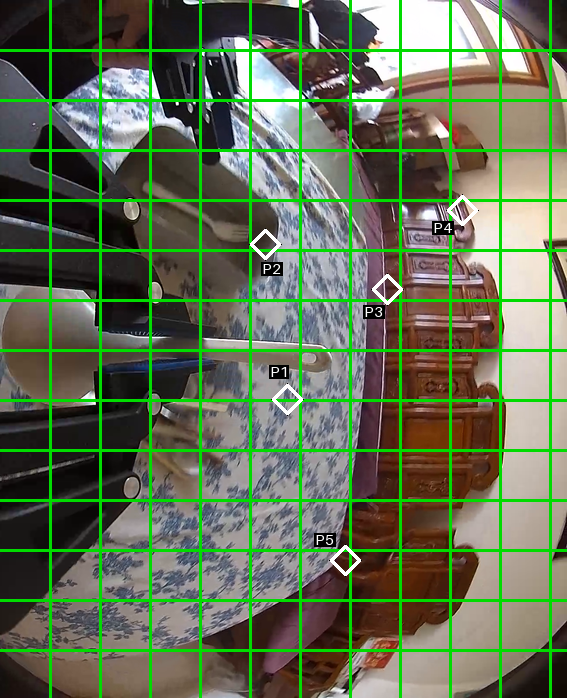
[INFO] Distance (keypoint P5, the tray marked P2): 92.8 centimeters
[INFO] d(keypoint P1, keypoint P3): 123.9 centimeters
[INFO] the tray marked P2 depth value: 33.3 centimeters
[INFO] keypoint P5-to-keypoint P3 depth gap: 74.5 centimeters
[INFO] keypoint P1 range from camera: 41.0 centimeters
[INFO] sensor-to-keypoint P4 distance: 131.5 centimeters
